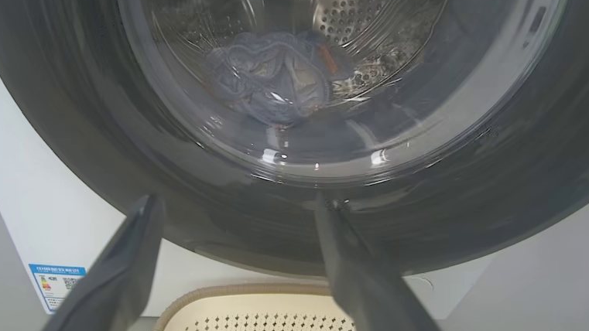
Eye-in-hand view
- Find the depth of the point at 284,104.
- 41.1 centimetres
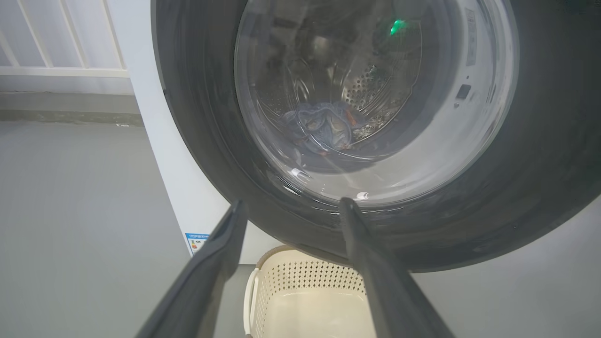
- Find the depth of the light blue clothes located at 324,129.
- 45.3 centimetres
